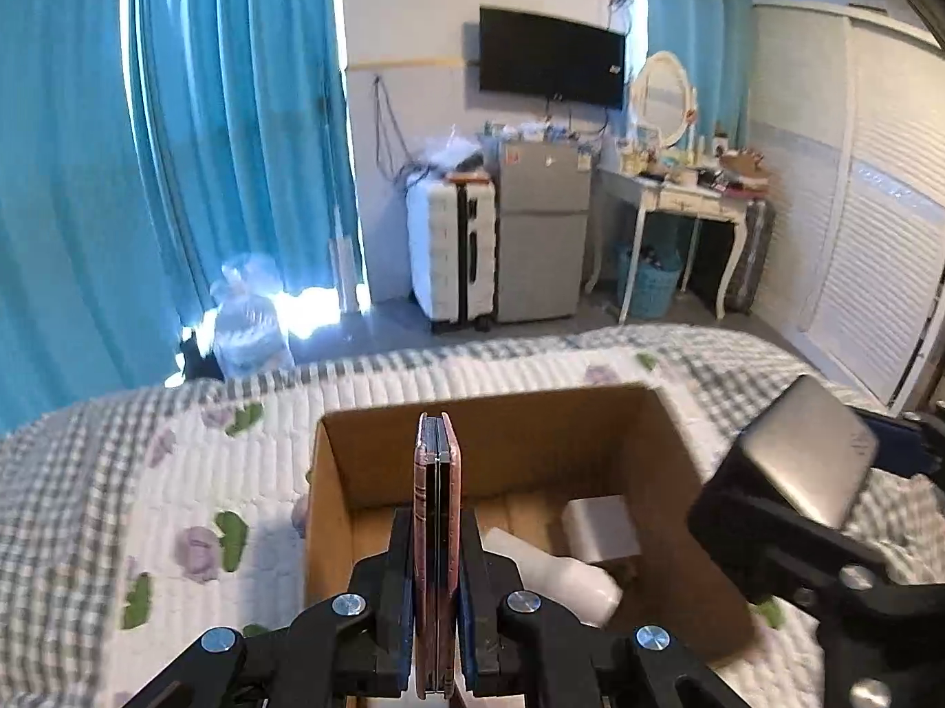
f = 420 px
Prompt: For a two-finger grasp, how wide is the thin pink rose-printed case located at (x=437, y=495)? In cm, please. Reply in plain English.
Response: Measured across, the thin pink rose-printed case located at (x=437, y=495) comes to 1.0cm.

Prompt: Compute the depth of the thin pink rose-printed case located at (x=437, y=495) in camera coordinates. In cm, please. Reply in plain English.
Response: The camera is separated from the thin pink rose-printed case located at (x=437, y=495) by 8.6cm.

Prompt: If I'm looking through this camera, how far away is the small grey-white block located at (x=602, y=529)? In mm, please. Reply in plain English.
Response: The distance from the camera to the small grey-white block located at (x=602, y=529) is 276mm.

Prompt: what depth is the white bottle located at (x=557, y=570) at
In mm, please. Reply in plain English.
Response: The white bottle located at (x=557, y=570) lies at roughly 243mm from the camera.

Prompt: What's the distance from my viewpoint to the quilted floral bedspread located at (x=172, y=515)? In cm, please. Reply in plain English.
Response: The quilted floral bedspread located at (x=172, y=515) sits 29.3cm from the camera.

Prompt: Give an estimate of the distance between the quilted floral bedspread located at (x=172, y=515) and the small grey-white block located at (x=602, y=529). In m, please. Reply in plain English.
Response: The 3D distance between the quilted floral bedspread located at (x=172, y=515) and the small grey-white block located at (x=602, y=529) comes to 0.333m.

